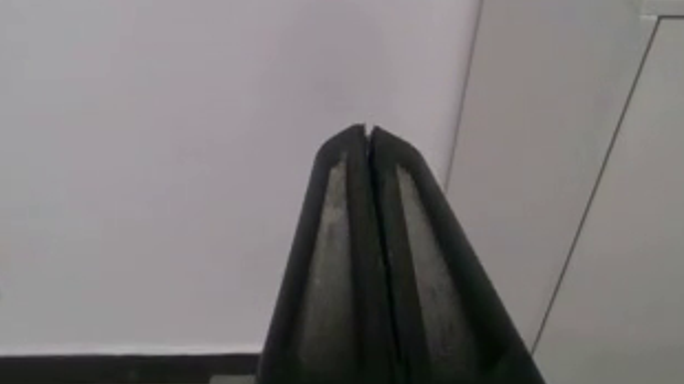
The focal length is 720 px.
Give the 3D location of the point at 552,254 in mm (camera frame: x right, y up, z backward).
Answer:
(142, -43, -498)

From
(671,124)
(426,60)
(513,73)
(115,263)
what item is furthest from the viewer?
(115,263)

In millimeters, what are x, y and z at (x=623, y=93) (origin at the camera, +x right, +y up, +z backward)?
(149, 52, -391)

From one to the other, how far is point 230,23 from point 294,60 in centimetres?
7.2

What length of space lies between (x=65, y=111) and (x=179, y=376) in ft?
1.549

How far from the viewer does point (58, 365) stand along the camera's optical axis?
0.994 meters

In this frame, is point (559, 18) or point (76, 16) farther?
point (76, 16)

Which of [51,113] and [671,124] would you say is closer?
[671,124]

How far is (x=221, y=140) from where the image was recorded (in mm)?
754

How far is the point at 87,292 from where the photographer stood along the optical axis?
2.980 ft

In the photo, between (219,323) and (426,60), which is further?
(219,323)

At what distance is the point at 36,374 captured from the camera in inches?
39.61

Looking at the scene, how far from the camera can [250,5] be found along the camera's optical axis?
0.651m

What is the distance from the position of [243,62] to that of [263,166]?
134mm

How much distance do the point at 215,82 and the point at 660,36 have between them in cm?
44.4

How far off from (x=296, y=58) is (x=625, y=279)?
36.0 cm

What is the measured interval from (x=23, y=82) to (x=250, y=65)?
22.3 centimetres

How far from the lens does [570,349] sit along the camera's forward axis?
546mm

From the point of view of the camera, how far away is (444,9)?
670 millimetres

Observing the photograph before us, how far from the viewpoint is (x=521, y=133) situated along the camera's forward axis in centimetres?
55.6

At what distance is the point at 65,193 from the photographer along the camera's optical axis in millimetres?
789

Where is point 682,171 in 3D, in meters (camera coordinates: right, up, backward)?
(0.196, 0.012, -0.426)

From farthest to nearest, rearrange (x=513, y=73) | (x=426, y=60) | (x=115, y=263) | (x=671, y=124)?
1. (x=115, y=263)
2. (x=426, y=60)
3. (x=513, y=73)
4. (x=671, y=124)
